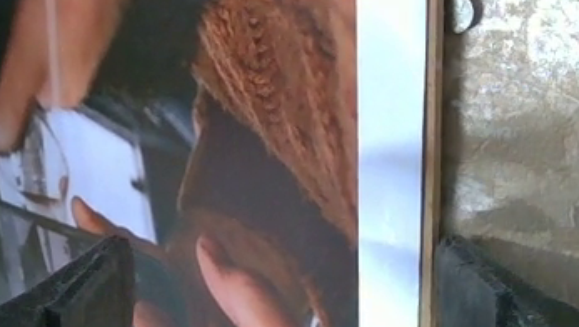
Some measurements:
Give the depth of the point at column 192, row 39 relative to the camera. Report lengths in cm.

18.8

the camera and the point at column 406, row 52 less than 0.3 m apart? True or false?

True.

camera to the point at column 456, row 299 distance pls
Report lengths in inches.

5.1

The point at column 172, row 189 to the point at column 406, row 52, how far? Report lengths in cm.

9.8

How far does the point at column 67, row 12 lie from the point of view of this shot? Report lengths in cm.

22.8

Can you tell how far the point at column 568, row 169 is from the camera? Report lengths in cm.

12.5

